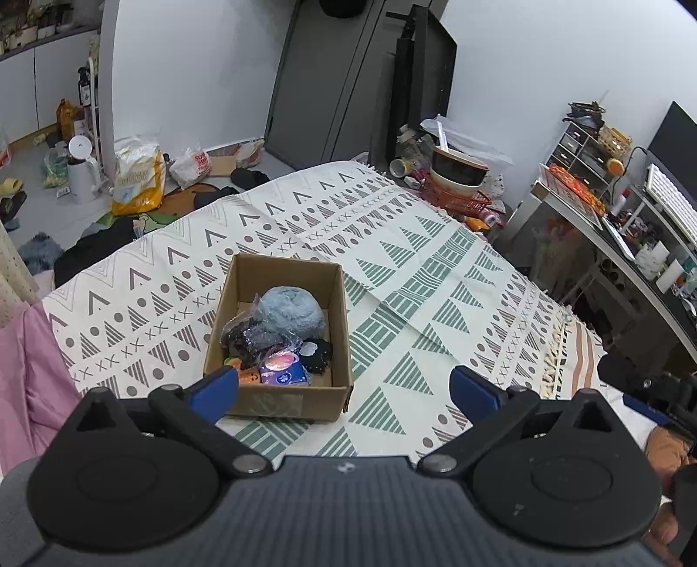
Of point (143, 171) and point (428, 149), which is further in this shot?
point (143, 171)

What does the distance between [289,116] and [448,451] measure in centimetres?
178.3

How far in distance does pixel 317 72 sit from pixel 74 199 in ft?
4.200

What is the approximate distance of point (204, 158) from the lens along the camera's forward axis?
4.222 feet

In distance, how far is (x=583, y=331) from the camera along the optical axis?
641 mm

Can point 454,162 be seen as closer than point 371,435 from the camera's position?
No

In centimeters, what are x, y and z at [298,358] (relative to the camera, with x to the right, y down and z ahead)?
(-5.6, 8.0, 38.0)

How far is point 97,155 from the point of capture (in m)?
1.106

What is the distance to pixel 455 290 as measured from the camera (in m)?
0.612

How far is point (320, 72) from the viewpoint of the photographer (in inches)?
50.84

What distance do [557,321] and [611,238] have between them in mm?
262

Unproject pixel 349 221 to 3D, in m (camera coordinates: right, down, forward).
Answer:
(0.008, -0.148, 0.677)

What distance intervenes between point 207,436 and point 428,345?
463 mm

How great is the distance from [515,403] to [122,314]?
50.2 centimetres

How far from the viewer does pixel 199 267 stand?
1.634ft

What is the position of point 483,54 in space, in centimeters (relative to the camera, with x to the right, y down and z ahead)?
(49.7, -85.0, 85.6)

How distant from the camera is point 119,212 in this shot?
105.2cm

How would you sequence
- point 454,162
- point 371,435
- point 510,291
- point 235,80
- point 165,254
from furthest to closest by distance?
point 235,80 → point 454,162 → point 510,291 → point 165,254 → point 371,435

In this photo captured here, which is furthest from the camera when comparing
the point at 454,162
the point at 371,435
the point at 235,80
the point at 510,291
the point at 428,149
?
the point at 235,80

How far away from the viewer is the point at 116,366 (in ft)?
1.152

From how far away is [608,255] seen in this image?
59.0cm

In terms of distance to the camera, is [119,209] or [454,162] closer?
[454,162]

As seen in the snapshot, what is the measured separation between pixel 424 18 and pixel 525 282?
776 mm
